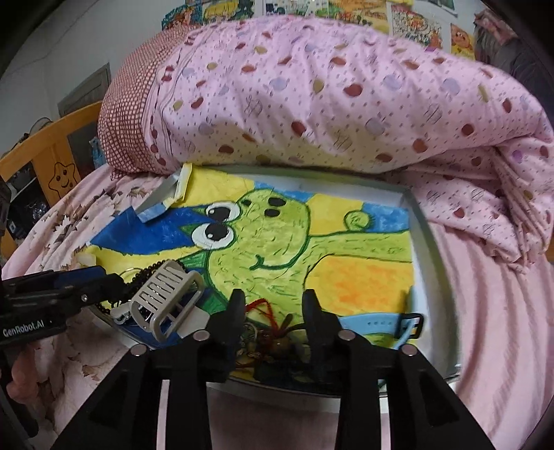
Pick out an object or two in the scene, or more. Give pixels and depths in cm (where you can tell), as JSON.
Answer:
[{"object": "star cartoon", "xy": [62, 176]}, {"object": "frog painting", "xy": [277, 249], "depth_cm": 22.1}, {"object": "folded pink spotted quilt", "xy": [329, 103], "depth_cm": 17.5}]

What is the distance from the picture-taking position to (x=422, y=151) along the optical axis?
0.572 ft

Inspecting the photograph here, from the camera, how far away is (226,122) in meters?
0.218

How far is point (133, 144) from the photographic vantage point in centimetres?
29.4

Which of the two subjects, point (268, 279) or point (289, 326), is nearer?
point (289, 326)

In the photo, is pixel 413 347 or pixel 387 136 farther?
pixel 387 136

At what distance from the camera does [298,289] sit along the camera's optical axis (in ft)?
0.611

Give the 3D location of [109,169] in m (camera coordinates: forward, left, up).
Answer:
(0.395, 0.409, 0.180)

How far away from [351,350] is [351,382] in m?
0.016

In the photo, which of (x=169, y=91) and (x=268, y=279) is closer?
(x=268, y=279)

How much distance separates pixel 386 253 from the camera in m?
0.208

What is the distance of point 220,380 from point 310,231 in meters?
0.191

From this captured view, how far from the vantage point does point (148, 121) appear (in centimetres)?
25.4

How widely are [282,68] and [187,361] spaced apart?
0.270m

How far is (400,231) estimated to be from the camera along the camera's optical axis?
0.228m

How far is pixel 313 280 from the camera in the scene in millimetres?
192

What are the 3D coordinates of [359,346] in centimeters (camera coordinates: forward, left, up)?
(7.0, -3.3, -4.0)

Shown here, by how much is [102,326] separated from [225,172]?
259 millimetres
